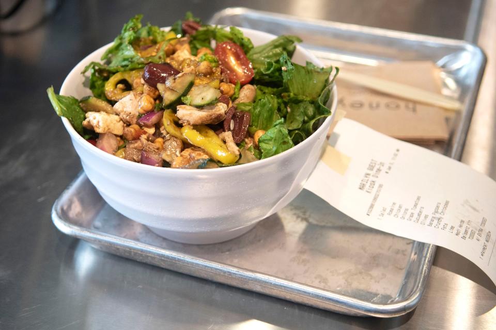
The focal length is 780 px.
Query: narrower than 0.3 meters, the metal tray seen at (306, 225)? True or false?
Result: True
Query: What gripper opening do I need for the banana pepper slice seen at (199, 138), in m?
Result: The banana pepper slice seen at (199, 138) is approximately 0.015 meters in width.
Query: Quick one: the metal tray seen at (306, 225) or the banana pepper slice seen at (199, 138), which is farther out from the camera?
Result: As for the banana pepper slice seen at (199, 138) and the metal tray seen at (306, 225), the farther away is the metal tray.
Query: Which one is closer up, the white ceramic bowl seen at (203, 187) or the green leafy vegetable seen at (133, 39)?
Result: Of the green leafy vegetable seen at (133, 39) and the white ceramic bowl seen at (203, 187), the one nearer the lens is the white ceramic bowl.
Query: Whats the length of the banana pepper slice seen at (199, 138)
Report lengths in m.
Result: The longest side of the banana pepper slice seen at (199, 138) is approximately 0.058 meters.
